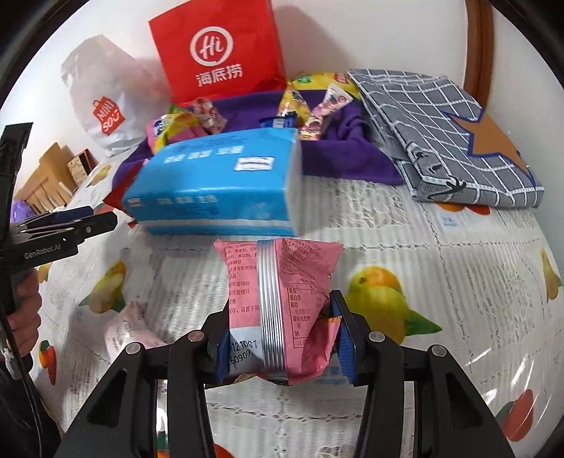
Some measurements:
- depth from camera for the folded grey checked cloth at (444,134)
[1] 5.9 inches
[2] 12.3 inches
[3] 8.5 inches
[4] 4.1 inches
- 3
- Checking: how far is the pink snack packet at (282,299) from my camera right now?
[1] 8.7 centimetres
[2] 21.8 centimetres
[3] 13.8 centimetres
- 1
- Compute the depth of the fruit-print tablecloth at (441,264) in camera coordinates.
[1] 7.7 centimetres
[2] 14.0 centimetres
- 2
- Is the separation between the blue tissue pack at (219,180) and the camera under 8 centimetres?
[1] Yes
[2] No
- 2
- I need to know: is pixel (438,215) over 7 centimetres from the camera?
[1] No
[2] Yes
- 2
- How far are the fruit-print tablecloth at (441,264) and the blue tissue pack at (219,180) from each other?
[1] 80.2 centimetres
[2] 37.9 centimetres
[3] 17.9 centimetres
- 3
